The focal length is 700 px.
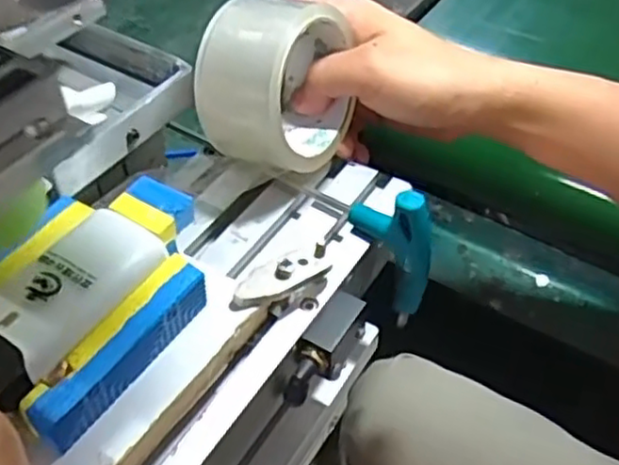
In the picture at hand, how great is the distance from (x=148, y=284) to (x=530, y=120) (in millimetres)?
236

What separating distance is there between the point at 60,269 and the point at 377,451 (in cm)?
28.3

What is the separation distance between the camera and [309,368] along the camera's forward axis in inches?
13.57

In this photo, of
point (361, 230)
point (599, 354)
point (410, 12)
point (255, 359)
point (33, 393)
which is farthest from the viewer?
point (410, 12)

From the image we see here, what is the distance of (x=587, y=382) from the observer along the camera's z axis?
61.5 centimetres

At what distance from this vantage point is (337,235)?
408 millimetres

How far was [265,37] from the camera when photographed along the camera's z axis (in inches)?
14.26

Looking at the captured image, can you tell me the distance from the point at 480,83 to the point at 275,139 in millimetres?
122

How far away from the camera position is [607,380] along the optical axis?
60.7 centimetres

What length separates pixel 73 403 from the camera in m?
0.278

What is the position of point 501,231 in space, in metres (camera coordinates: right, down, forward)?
(0.190, -0.001, 0.679)

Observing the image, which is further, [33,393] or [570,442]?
[570,442]

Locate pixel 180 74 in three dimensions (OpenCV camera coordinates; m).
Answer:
(-0.074, -0.091, 0.406)

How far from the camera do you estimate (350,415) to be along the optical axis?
51.3 centimetres

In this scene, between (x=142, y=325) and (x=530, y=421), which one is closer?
(x=142, y=325)

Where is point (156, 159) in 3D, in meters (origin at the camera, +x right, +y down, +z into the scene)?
(-0.100, -0.048, 0.463)

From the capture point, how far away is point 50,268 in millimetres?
298

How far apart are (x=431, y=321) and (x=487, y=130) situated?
0.277 meters

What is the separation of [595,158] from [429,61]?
0.375 ft

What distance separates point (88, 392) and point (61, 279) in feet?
0.161

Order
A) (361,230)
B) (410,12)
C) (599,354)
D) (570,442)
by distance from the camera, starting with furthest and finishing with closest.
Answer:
(410,12) → (599,354) → (570,442) → (361,230)

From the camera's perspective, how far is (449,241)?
0.678 meters

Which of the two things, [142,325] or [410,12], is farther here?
[410,12]
